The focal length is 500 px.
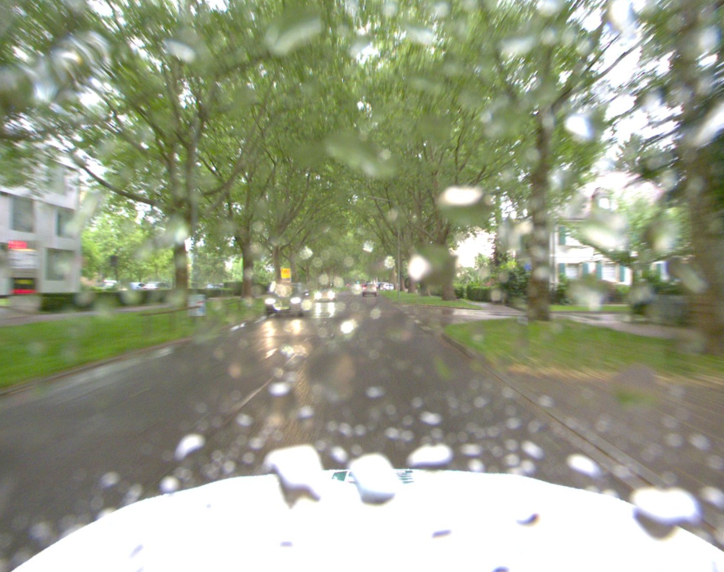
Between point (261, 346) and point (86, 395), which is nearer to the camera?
point (86, 395)

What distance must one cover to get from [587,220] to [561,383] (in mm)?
36925

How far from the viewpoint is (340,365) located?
9.22 metres

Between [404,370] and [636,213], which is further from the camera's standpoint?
[636,213]

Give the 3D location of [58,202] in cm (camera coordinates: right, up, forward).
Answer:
(-2412, 658, 3971)

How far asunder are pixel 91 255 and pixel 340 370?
52010 mm

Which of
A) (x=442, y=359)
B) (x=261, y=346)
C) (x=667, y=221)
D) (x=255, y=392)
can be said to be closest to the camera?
(x=255, y=392)

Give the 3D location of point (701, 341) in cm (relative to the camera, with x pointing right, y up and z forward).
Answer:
(631, -102, 919)

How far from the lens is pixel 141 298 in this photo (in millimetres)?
32141

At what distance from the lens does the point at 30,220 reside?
120ft

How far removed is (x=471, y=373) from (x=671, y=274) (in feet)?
129

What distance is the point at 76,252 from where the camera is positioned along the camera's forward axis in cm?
4212

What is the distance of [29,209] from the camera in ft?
121

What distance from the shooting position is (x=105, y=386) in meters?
7.53

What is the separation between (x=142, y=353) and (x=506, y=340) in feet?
27.3

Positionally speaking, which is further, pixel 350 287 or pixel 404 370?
pixel 350 287

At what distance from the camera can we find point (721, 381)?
7.09m

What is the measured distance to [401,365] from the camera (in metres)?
9.13

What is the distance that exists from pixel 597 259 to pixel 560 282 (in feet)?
12.2

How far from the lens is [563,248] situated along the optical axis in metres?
39.5

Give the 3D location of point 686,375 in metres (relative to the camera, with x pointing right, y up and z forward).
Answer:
(4.83, -1.31, 7.38)

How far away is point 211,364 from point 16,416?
3.72 m

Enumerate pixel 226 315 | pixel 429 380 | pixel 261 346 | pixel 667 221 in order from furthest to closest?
pixel 667 221
pixel 226 315
pixel 261 346
pixel 429 380
